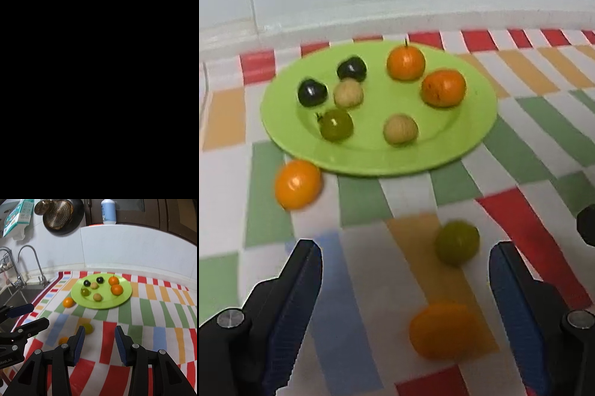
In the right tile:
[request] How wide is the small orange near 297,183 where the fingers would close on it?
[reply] To fit around the small orange near 297,183, the fingers should spread 0.032 m.
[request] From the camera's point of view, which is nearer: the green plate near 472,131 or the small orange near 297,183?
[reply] In the depth comparison of the green plate near 472,131 and the small orange near 297,183, the closer one is the small orange.
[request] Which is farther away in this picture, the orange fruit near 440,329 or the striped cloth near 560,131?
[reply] Looking at the orange fruit near 440,329 and the striped cloth near 560,131, the one further back is the striped cloth.
